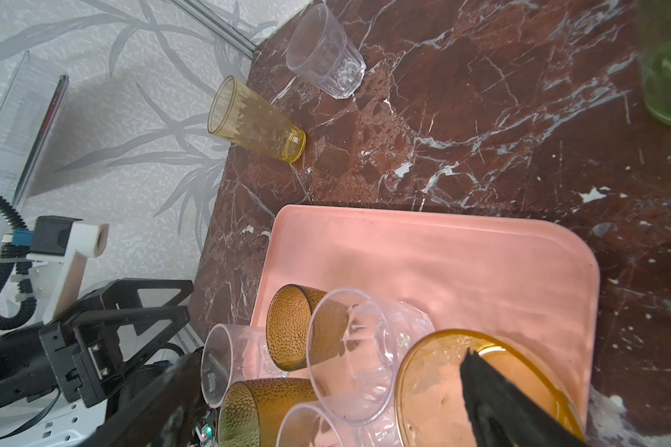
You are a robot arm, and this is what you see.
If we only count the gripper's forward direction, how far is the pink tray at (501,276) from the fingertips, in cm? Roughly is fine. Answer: 10
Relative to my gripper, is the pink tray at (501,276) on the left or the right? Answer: right
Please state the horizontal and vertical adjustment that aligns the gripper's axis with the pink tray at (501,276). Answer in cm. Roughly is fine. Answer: right by 14, down by 5
